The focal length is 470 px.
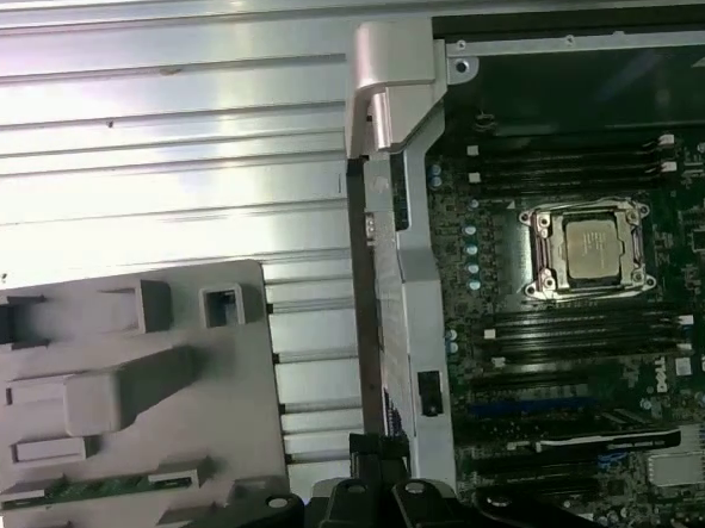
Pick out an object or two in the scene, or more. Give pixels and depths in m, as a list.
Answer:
- grey fixture plate [123, 389]: 0.229 m

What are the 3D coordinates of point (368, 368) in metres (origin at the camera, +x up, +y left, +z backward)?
(-0.079, -0.012, -0.352)

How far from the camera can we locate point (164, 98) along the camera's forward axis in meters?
0.379

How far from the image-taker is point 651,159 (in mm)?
361

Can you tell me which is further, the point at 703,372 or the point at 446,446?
the point at 703,372

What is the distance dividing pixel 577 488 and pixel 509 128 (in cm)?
27.6

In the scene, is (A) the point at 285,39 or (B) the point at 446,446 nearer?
(B) the point at 446,446

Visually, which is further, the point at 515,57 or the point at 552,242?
the point at 552,242

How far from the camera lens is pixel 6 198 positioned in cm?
37.2

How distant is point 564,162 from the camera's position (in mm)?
365

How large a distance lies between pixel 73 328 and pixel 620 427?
15.45 inches

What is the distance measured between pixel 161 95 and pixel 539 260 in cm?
32.5

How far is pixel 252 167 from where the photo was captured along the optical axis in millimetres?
378

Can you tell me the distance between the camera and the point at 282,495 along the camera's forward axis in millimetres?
110

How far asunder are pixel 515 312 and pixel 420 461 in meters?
0.189

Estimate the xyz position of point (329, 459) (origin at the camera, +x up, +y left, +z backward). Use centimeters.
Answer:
(-15.4, 1.8, -36.5)

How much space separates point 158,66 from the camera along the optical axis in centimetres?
38.1

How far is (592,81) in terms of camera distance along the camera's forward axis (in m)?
0.268
